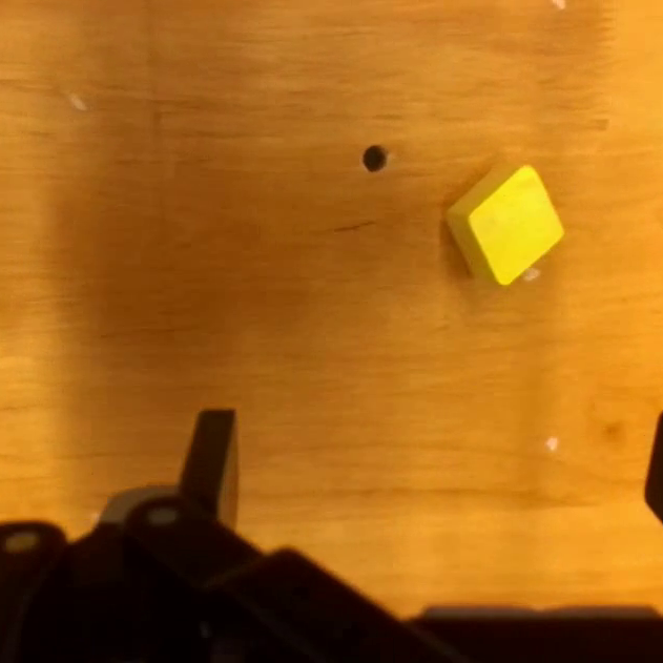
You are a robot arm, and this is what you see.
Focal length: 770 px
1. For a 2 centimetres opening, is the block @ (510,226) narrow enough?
Nope.
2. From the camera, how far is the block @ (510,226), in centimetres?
27
